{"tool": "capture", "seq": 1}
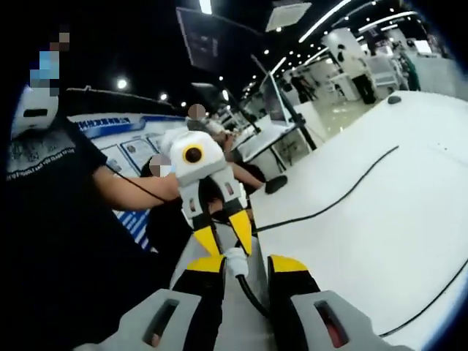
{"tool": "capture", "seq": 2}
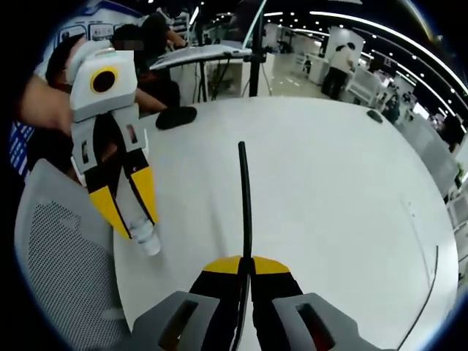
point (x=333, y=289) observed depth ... 0.138 metres
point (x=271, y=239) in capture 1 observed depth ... 0.383 metres
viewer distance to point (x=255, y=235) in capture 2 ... 0.184 metres
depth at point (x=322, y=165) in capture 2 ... 0.265 metres
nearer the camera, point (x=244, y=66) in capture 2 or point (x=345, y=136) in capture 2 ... Point (x=345, y=136) in capture 2
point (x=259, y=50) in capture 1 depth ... 3.466 metres
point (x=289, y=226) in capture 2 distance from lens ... 0.193 metres
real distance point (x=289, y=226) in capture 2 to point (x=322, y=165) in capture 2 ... 0.148 metres
